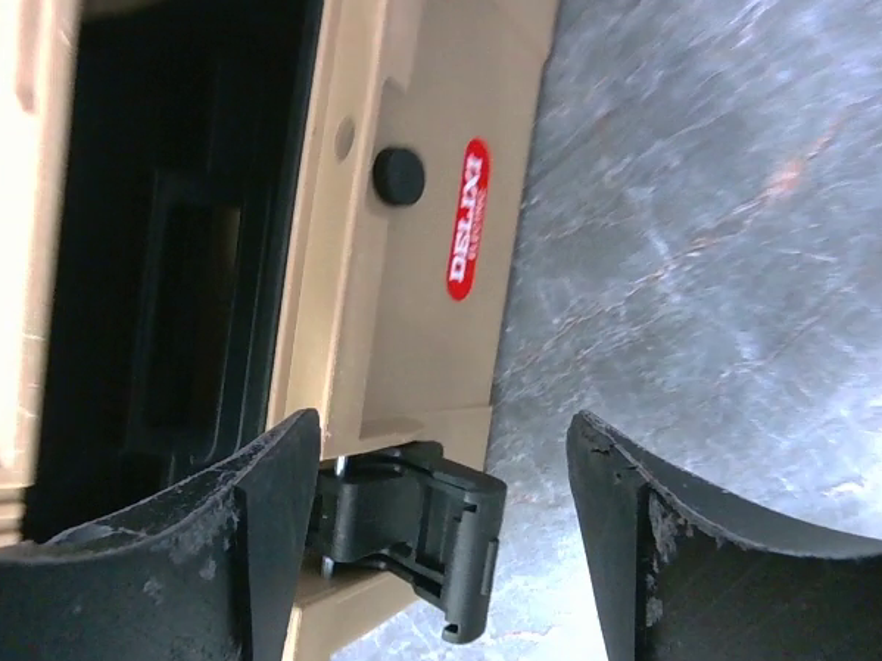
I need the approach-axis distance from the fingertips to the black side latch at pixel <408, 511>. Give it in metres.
0.013m
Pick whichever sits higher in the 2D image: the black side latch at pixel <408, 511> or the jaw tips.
the jaw tips
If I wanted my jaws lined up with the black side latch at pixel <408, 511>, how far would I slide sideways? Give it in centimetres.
1.3cm to the left
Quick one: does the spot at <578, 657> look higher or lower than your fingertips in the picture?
lower
